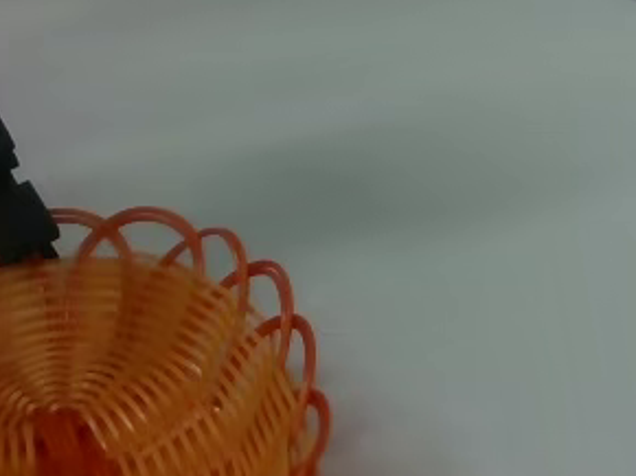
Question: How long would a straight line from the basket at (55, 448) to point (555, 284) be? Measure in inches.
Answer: 6.5 in

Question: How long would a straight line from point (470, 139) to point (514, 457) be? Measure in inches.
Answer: 8.3 in

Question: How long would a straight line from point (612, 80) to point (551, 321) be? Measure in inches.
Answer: 8.3 in

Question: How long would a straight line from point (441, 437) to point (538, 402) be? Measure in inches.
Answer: 1.2 in

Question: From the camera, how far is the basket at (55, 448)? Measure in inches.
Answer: 13.8 in

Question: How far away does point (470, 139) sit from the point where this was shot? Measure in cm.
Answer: 53.1 cm

